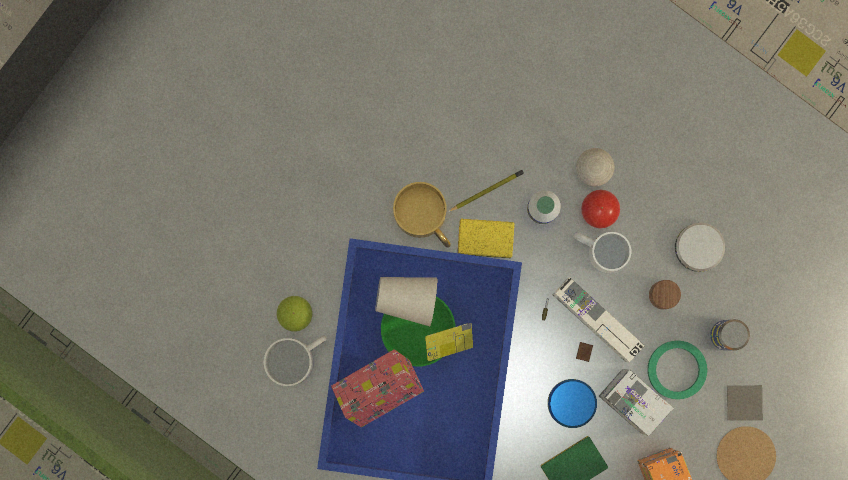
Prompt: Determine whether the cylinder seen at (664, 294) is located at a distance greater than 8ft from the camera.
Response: Yes

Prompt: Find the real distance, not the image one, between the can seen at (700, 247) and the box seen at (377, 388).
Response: 2ft

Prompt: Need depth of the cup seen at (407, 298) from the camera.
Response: 14ft

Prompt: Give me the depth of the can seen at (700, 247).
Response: 14ft

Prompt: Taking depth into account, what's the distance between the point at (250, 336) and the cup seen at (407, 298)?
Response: 1ft

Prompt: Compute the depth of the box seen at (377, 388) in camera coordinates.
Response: 14ft

